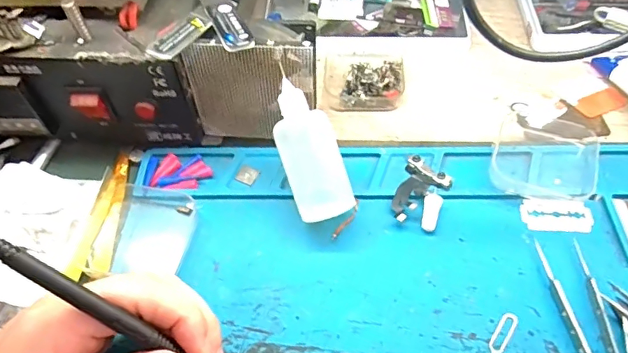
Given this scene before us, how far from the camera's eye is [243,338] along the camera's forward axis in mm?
263

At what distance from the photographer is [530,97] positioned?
0.364 m

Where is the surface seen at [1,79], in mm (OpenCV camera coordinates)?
(-196, -61, 294)

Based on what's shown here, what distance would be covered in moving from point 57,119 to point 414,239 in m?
0.259

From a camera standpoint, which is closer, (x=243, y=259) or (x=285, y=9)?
(x=243, y=259)

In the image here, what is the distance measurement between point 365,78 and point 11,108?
0.248 meters

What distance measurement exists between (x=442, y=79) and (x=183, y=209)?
0.737 feet

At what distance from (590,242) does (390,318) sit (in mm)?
134

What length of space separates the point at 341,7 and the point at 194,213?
0.789 ft

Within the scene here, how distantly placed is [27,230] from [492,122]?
32.9 centimetres

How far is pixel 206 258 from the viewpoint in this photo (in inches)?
11.54

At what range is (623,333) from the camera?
249 millimetres

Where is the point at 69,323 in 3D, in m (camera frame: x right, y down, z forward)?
(-0.097, 0.058, 0.186)

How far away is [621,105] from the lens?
35.6cm

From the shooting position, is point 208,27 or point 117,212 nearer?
point 208,27

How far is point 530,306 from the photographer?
267 mm

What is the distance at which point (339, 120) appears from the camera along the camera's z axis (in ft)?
1.171

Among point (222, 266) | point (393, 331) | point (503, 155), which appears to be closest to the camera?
point (393, 331)

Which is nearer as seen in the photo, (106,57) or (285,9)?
(106,57)

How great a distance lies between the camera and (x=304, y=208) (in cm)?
28.9

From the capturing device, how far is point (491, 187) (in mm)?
309

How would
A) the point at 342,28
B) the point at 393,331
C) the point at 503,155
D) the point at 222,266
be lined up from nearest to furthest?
the point at 393,331
the point at 222,266
the point at 503,155
the point at 342,28

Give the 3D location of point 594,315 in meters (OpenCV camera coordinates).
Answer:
(0.155, 0.076, 0.258)
